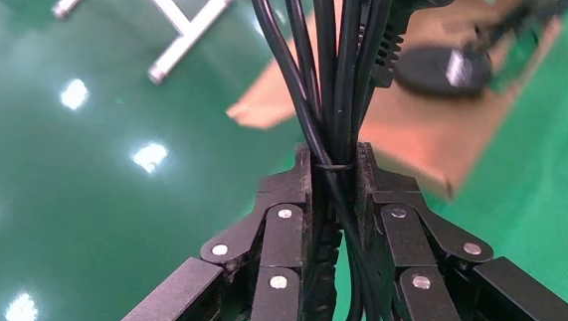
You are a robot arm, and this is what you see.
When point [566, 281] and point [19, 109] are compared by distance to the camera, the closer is point [566, 281].
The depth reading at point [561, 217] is 38 centimeters.
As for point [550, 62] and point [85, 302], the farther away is point [85, 302].
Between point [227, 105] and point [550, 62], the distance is 39 centimeters.
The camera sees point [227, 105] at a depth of 59 centimeters.
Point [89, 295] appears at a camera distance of 55 centimeters.
